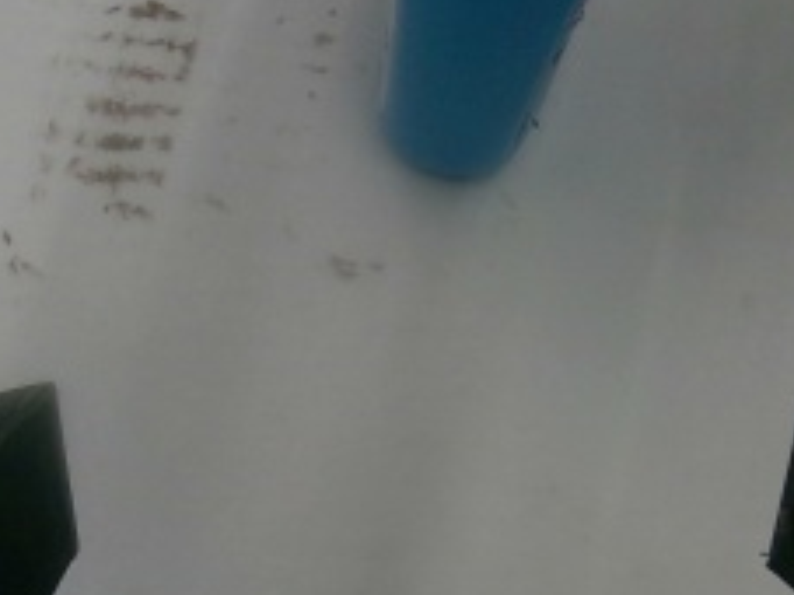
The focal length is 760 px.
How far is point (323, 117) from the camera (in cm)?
23.7
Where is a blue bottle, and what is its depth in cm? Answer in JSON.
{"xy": [484, 19], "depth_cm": 16.3}
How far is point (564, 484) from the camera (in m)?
0.223
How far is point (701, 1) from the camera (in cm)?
24.5
